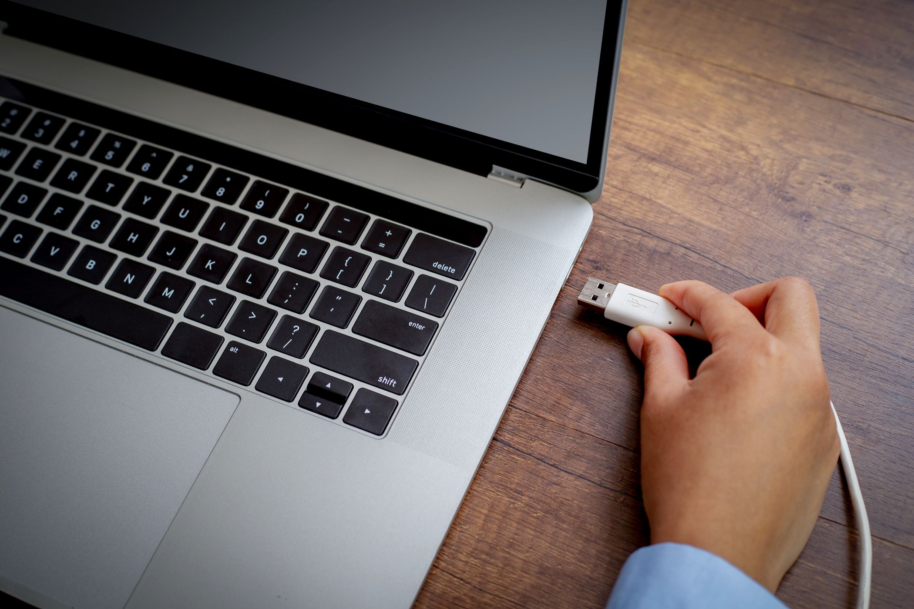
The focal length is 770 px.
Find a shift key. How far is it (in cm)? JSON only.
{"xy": [364, 362], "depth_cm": 31.1}
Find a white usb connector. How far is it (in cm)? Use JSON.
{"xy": [637, 308], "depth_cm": 32.5}
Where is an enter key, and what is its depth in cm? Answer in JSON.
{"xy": [395, 327], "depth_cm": 31.6}
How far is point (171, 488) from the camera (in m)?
0.300
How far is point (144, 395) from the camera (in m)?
0.316
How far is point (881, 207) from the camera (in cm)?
35.6
